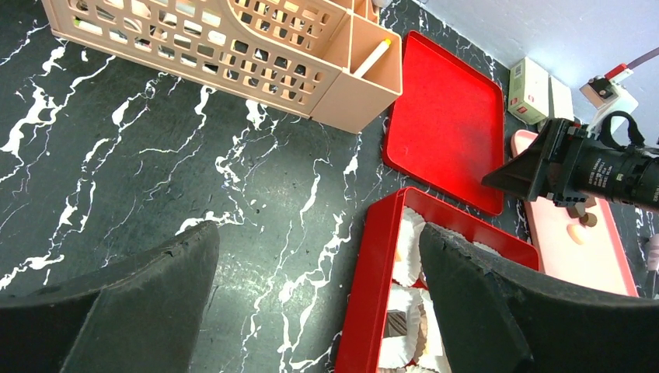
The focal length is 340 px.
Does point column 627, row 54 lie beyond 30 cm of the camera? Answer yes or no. Yes
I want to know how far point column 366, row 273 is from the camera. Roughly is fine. It's roughly 33 cm from the lens.
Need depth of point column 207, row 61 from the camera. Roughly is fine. The depth is 32 cm.
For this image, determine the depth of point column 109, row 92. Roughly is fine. About 31 cm from the camera.
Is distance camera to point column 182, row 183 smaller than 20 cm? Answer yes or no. No
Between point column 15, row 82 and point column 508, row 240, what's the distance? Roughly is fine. roughly 51 cm
